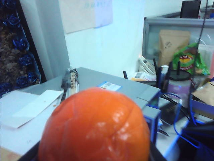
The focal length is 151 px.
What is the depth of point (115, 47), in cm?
85.9
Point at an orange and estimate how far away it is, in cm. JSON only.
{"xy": [95, 126], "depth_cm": 7.5}
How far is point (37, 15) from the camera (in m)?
0.69
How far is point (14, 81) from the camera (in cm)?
55.4
